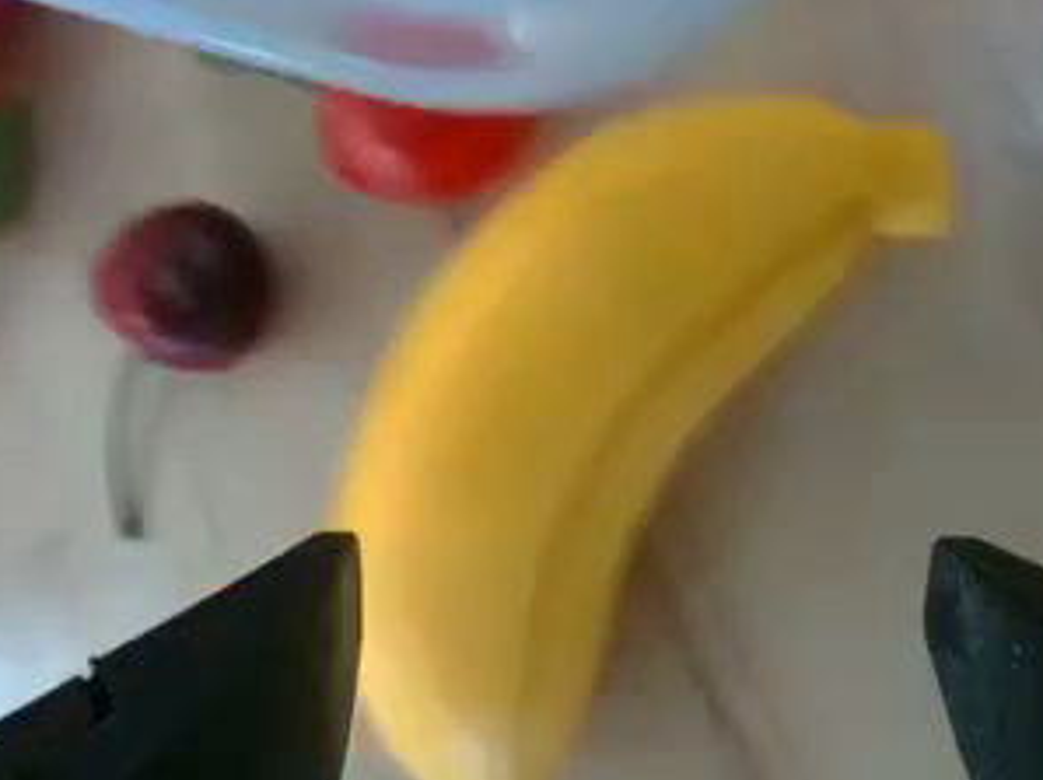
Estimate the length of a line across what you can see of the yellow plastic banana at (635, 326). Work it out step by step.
True size ≈ 8.3 cm
Opposite edges: (367, 711), (796, 97)
Size in pixels = √((796 - 367)² + (711 - 97)²) = 749 px
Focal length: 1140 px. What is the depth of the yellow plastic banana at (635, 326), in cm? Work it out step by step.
Distance from the camera = focal length × true size / size in pixels = 1140 × 8.3 / 749 = 12.6 cm
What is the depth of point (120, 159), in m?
0.169
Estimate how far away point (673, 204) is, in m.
0.114
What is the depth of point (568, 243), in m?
0.116
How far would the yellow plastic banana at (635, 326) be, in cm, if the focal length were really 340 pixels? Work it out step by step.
Distance from the camera = focal length × true size / size in pixels = 340 × 8.3 / 749 = 3.8 cm
